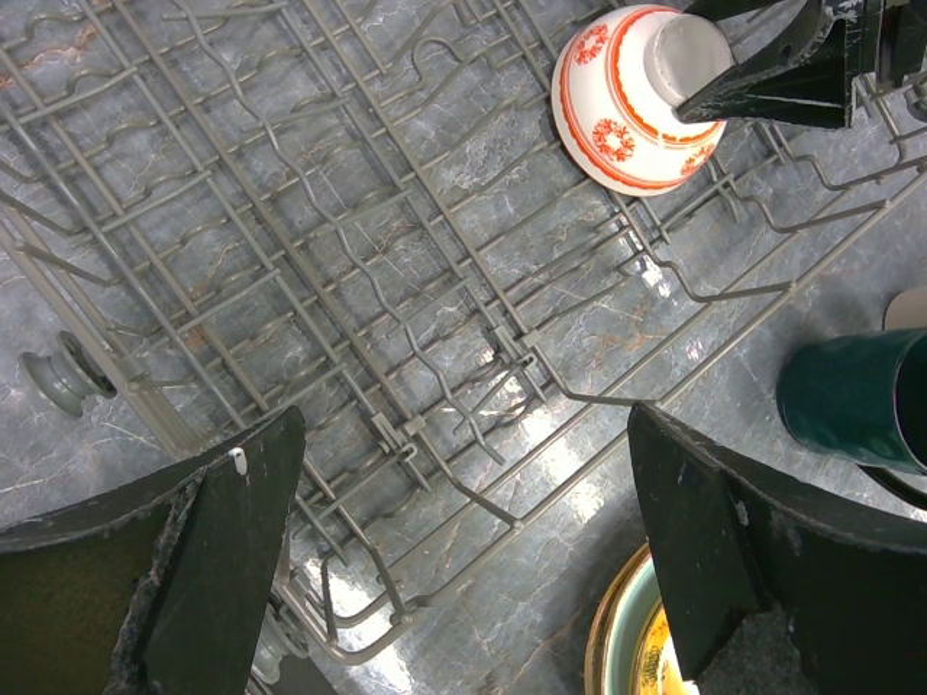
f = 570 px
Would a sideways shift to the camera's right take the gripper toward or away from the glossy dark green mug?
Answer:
toward
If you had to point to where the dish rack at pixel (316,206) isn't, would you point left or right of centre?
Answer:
right
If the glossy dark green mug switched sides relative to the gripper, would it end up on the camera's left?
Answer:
yes
